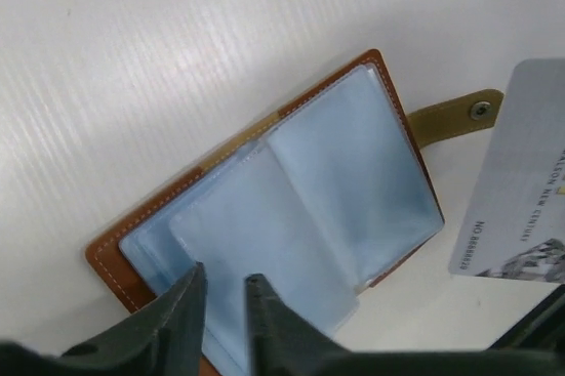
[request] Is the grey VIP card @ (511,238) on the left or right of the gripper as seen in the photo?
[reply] Right, judging by the image.
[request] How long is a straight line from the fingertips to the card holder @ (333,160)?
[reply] 7.9 centimetres from the fingertips.
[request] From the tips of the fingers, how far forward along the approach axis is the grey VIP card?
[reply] 1.3 centimetres more.
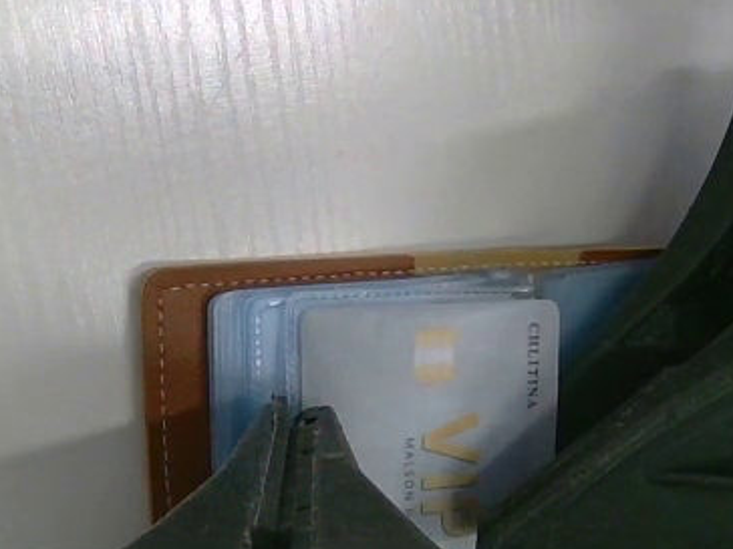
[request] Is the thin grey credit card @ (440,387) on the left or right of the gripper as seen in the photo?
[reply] Right, judging by the image.
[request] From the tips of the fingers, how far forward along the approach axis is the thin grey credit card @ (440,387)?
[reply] 1.1 centimetres more.
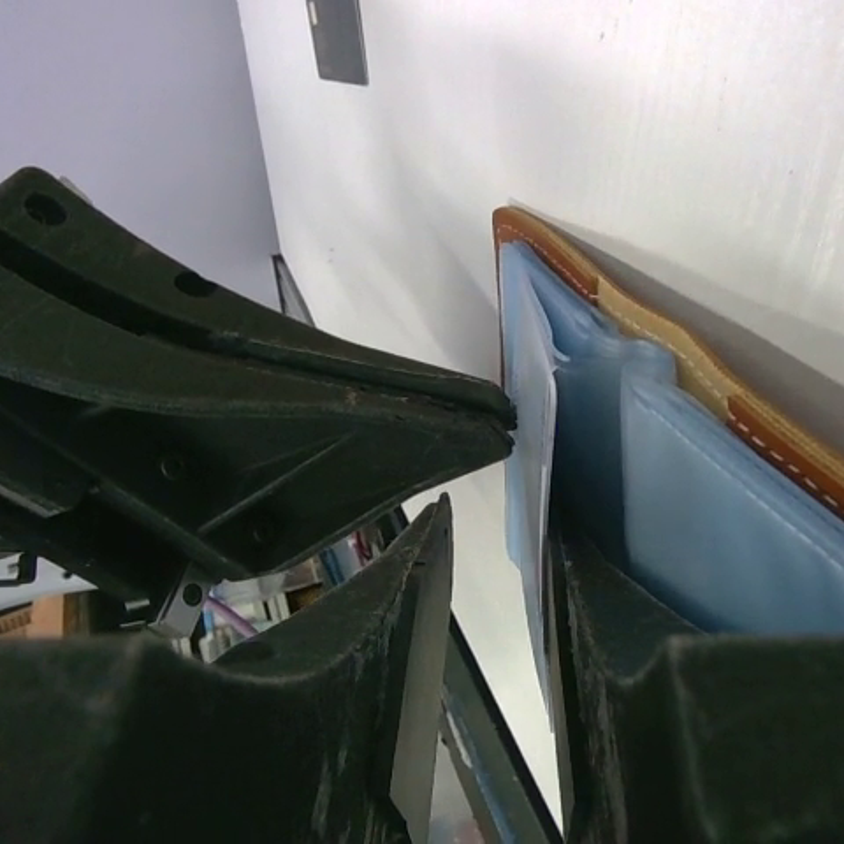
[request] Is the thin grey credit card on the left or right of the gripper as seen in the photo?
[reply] Left, judging by the image.
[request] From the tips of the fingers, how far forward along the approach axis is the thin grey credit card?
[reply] 21.0 centimetres more.
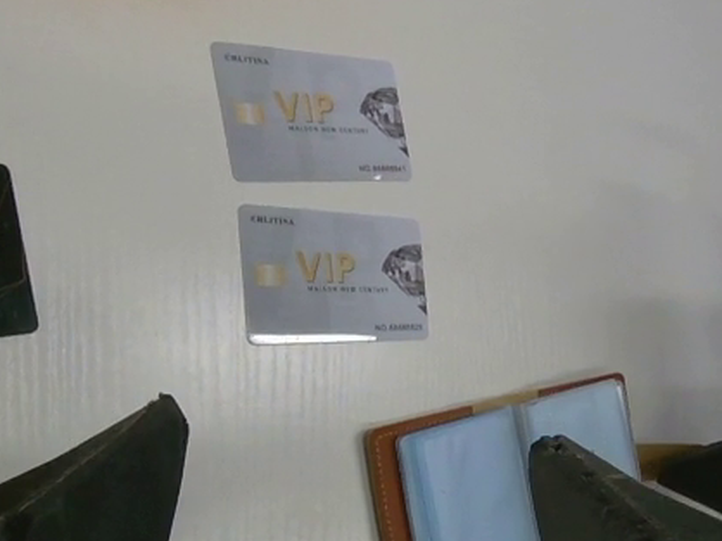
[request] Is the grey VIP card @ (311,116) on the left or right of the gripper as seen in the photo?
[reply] Left, judging by the image.
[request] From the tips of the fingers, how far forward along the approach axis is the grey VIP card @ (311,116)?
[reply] 17.4 centimetres more.
